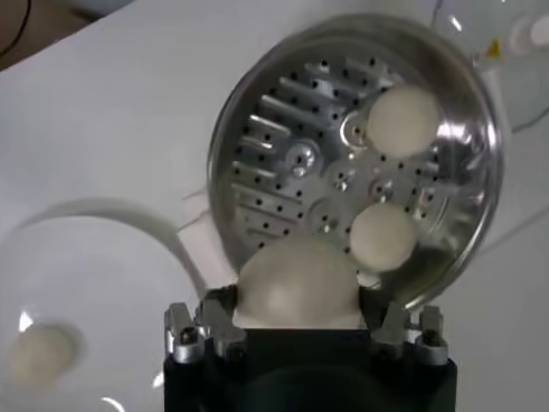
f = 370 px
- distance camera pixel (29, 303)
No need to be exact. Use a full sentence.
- The picture puts pixel (29, 303) at a depth of 20 inches.
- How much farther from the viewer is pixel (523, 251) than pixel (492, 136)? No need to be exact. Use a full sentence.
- Compared with pixel (492, 136), pixel (523, 251) is farther from the lens by 12 inches.
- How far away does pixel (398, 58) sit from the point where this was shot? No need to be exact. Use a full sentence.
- The depth of pixel (398, 58) is 16 inches.
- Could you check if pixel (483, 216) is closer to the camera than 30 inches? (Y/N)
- Y
